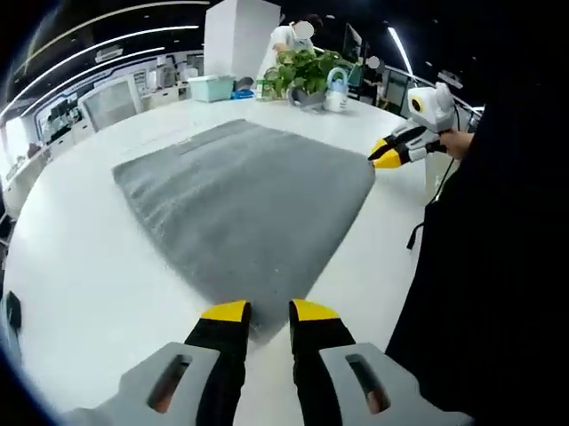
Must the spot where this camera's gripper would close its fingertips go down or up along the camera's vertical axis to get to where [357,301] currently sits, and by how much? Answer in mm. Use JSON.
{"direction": "down", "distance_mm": 23}

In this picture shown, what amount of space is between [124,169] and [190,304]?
0.932 ft

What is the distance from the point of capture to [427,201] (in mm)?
266

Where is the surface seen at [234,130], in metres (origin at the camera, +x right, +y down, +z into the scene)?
(-0.097, -0.198, 0.395)

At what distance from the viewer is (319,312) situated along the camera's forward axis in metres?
0.094

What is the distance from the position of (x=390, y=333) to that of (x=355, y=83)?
2130mm

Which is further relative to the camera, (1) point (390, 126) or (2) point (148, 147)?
(1) point (390, 126)

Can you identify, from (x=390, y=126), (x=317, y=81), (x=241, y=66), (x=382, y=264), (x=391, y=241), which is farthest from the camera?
(x=241, y=66)

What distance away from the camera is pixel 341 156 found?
0.332 metres

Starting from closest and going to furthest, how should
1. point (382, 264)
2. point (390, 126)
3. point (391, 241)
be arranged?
point (382, 264) → point (391, 241) → point (390, 126)

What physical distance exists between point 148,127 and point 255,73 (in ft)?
10.423

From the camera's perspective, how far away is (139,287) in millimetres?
126

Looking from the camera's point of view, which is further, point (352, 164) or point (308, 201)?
point (352, 164)

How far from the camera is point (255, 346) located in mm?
109

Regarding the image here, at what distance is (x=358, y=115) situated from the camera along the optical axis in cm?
73.6

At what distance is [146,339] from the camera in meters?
0.095

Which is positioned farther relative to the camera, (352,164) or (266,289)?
(352,164)

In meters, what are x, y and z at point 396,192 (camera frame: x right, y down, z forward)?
(0.202, -0.040, 0.270)

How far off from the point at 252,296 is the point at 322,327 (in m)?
0.069

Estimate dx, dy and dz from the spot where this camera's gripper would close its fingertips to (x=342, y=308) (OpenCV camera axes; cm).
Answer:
(5.7, 2.6, 1.0)

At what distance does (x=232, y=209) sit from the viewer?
0.659ft

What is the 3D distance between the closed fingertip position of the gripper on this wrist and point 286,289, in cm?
2.3

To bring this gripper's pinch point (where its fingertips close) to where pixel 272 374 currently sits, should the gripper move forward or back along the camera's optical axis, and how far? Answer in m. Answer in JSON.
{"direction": "back", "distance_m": 0.029}

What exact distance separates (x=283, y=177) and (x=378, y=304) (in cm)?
19.4

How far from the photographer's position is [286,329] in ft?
0.396

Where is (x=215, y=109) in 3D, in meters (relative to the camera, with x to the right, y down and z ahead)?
(-0.226, -0.395, 0.594)

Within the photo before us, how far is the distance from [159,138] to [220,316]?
1.521 ft
